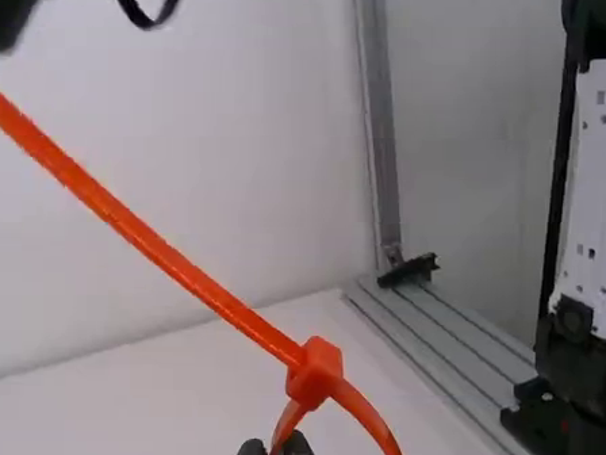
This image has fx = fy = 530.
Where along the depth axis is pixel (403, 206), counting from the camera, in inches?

37.3

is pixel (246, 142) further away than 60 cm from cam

yes

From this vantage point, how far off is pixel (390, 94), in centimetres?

85.9

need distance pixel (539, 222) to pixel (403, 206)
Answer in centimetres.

31.1

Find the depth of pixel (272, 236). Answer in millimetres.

900

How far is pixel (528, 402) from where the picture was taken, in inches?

21.1

